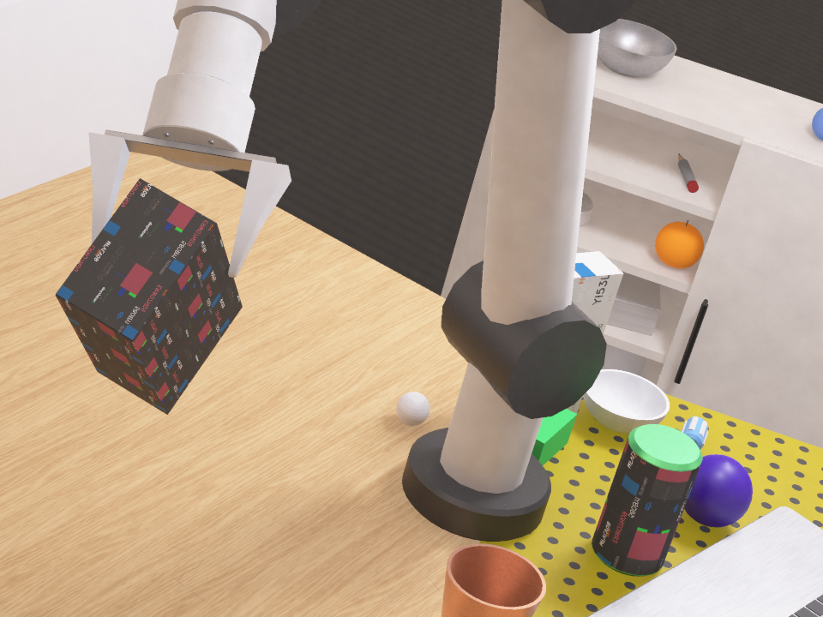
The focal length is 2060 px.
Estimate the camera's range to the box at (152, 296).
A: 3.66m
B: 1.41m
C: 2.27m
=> B
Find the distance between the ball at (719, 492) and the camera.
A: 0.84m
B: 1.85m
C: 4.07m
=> B
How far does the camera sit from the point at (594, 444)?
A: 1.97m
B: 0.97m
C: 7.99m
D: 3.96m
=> A
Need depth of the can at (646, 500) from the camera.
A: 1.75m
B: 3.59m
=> A
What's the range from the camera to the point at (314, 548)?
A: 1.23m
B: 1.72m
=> B
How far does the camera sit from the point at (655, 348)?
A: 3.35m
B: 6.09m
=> A
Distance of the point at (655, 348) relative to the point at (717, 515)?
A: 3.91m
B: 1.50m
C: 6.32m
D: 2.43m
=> B
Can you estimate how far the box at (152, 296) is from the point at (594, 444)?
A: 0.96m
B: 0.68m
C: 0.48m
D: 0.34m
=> B
